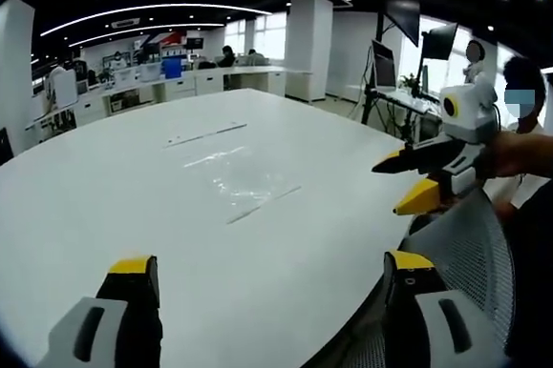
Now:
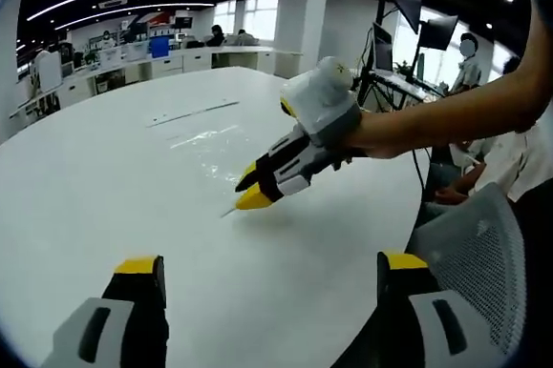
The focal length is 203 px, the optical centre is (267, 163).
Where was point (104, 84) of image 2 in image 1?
[118, 103]
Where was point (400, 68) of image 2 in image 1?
[408, 81]
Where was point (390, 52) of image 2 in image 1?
[392, 68]
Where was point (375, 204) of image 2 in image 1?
[370, 216]
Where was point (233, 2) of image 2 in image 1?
[242, 22]
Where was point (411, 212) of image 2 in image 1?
[402, 222]
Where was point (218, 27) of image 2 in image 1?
[228, 47]
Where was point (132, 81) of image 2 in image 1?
[146, 100]
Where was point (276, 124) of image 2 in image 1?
[284, 144]
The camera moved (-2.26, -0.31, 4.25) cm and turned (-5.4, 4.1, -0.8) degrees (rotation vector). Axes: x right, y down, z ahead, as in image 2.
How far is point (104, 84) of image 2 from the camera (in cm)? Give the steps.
Same point in image 1: (118, 103)
Lens distortion: too large to triangulate
Estimated depth ≈ 304.5 cm
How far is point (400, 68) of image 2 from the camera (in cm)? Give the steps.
Same point in image 1: (408, 81)
Lens distortion: too large to triangulate
Estimated depth ≈ 260.8 cm
